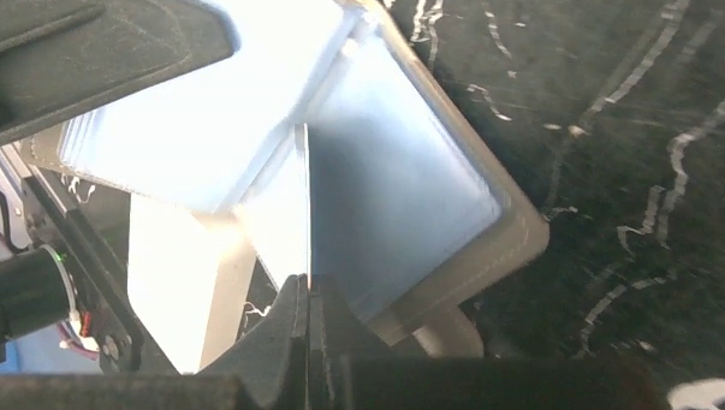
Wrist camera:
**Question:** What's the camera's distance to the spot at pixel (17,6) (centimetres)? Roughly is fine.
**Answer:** 13 cm

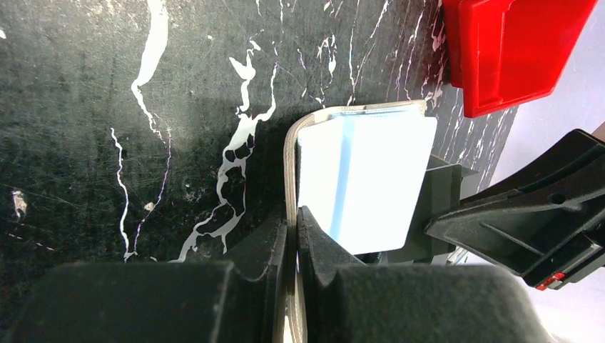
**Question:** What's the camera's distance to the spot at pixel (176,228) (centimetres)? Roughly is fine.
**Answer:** 13 cm

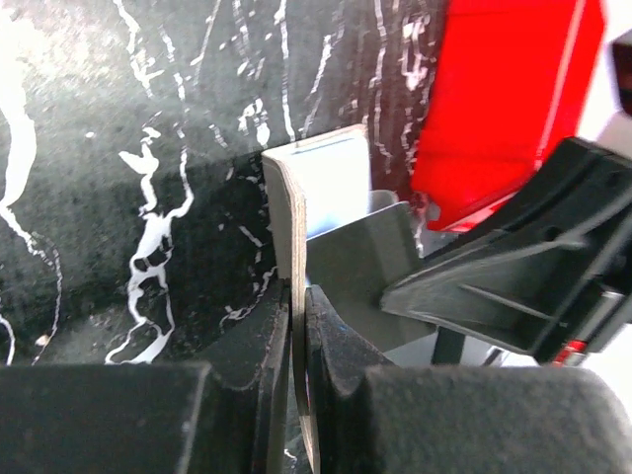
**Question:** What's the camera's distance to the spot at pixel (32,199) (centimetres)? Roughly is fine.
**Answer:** 12 cm

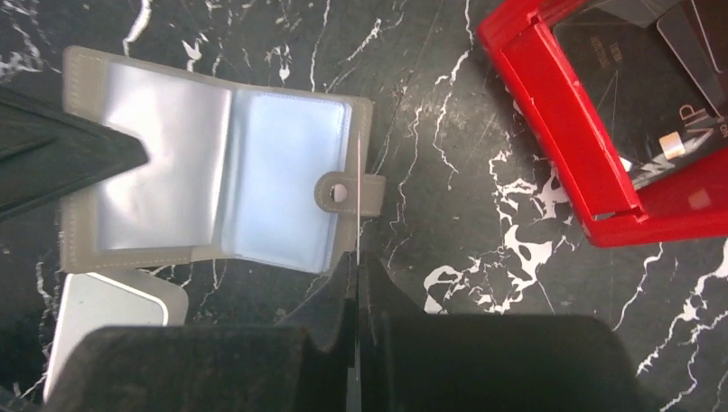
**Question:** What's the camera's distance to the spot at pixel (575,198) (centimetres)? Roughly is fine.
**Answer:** 18 cm

